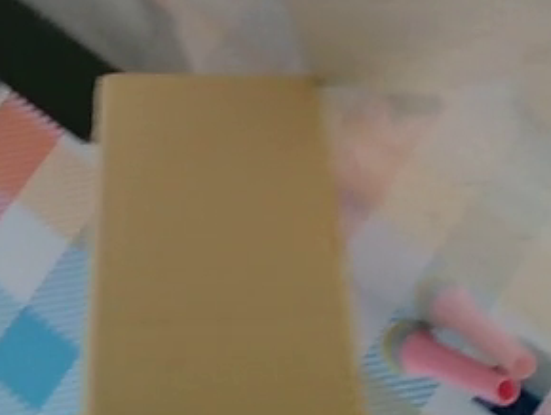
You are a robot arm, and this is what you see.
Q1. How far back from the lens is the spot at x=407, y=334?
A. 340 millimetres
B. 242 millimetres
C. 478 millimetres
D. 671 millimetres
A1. D. 671 millimetres

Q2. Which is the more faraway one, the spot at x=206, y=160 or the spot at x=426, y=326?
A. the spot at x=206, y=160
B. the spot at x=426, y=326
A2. B. the spot at x=426, y=326

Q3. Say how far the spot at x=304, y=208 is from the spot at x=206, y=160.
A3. 19 millimetres

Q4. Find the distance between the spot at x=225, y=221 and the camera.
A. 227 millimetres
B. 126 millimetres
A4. B. 126 millimetres

